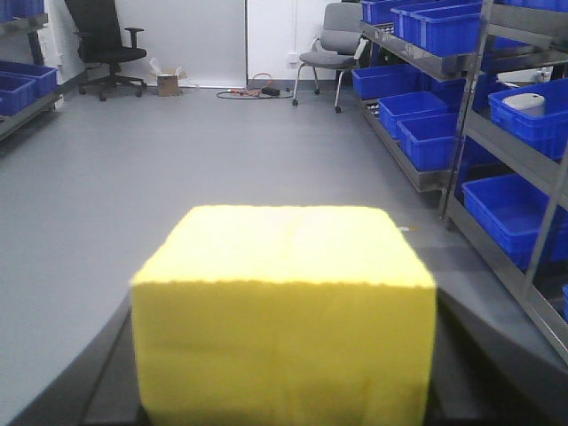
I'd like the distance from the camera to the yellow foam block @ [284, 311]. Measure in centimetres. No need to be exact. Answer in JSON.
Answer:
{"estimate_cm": 7}
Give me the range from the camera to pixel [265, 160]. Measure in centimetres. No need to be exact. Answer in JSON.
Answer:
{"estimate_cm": 290}
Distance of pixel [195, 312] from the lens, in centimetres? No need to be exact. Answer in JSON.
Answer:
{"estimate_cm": 7}
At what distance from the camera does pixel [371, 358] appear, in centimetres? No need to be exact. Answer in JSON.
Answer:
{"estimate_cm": 8}
